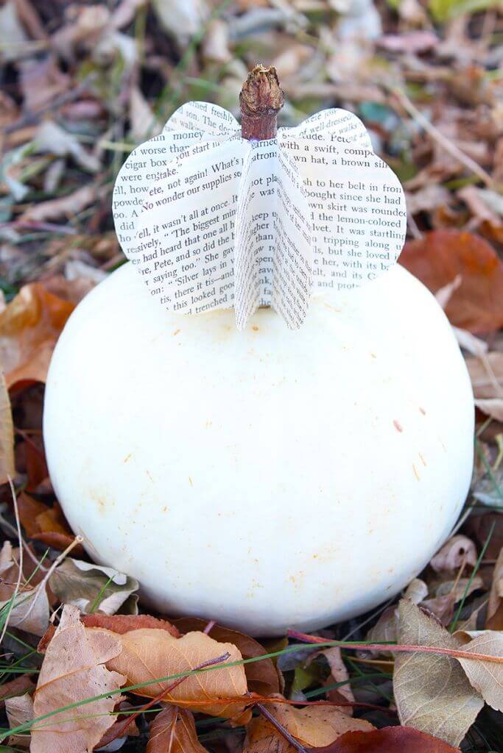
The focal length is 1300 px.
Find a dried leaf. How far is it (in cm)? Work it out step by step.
Position in the image: (432, 681)
Endpoints: (405, 599), (453, 744)
Size in pixels = sqrt((453 - 405)**2 + (744 - 599)**2) = 153 px
True size ~ 4.3 cm
Distance = focal length * true size / size in pixels = 1300 * 4.3 / 153 = 36.5 cm
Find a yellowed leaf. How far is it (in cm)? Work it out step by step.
Position in the image: (180, 659)
Endpoints: (96, 629), (246, 691)
Size in pixels = sqrt((246 - 96)**2 + (691 - 629)**2) = 162 px
True size ~ 4.4 cm
Distance = focal length * true size / size in pixels = 1300 * 4.4 / 162 = 35.3 cm
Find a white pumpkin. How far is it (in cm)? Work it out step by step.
Position in the image: (261, 448)
Endpoints: (46, 442), (469, 457)
Size in pixels = sqrt((469 - 46)**2 + (457 - 442)**2) = 423 px
True size ~ 11.9 cm
Distance = focal length * true size / size in pixels = 1300 * 11.9 / 423 = 36.6 cm
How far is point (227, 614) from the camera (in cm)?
37.6
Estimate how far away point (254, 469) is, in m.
0.353
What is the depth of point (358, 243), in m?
0.363
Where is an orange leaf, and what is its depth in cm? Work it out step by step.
Position in the image: (247, 650)
Endpoints: (184, 617), (280, 688)
Size in pixels = sqrt((280 - 184)**2 + (688 - 617)**2) = 119 px
True size ~ 3.5 cm
Distance = focal length * true size / size in pixels = 1300 * 3.5 / 119 = 38.2 cm
